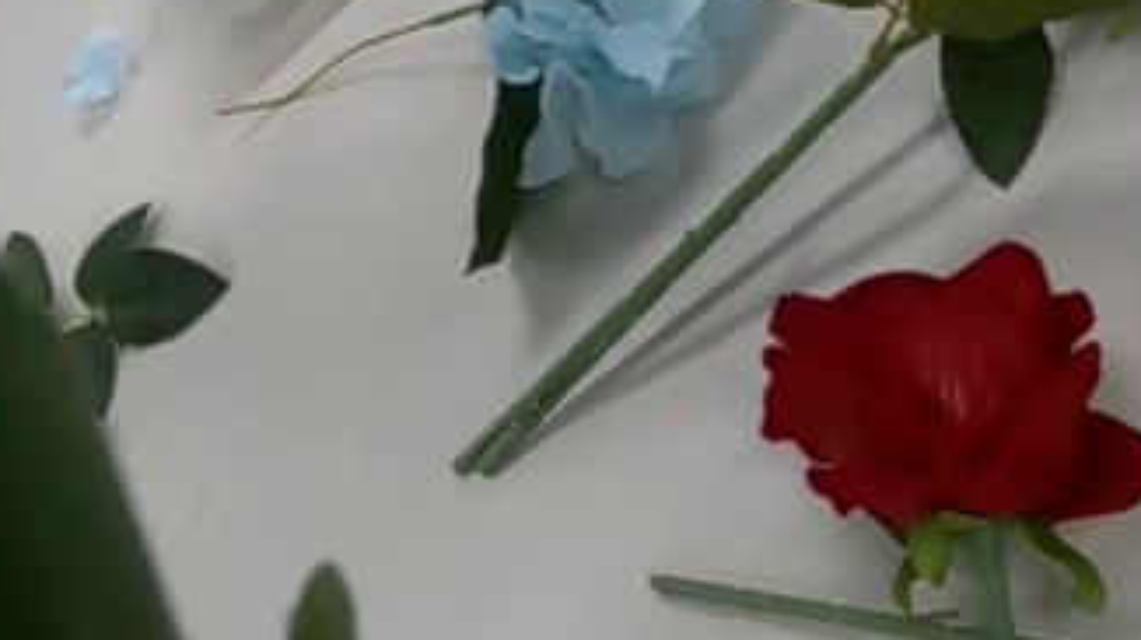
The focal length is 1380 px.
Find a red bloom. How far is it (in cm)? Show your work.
Location: (985, 389)
Edge pixels: (788, 443), (1101, 369)
Apparent size = √((1101 − 788)² + (443 − 369)²) = 322 px
Physical size ≈ 7.6 cm
Depth = focal length × physical size / apparent size = 1380 × 7.6 / 322 = 32.6 cm
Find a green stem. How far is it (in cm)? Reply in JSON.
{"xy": [449, 15], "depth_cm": 60.0}
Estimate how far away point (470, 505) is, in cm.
47.0
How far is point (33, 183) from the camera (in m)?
0.78
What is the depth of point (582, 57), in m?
0.47
